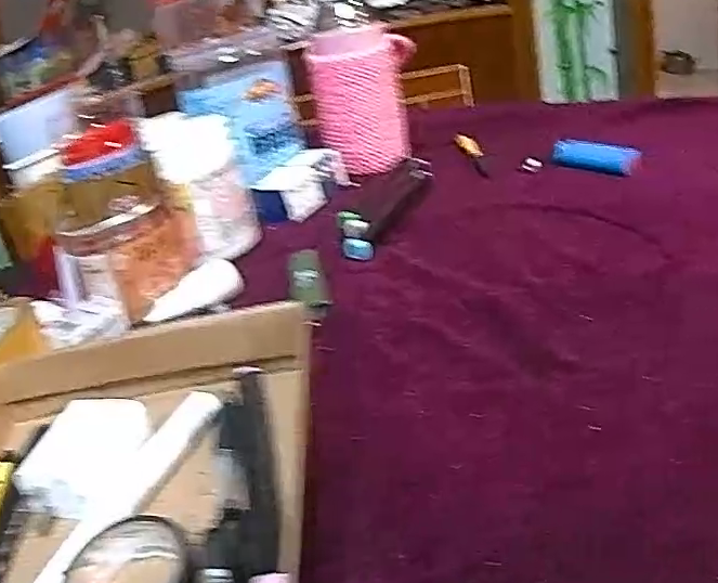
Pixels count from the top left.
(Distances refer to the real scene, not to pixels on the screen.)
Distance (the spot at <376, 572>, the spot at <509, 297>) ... 20 centimetres.
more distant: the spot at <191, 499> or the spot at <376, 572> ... The spot at <191, 499>.
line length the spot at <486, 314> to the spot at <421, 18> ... 104 centimetres.
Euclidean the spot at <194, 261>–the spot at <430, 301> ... 19 centimetres.
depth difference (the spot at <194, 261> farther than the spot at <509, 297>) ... 10 centimetres.
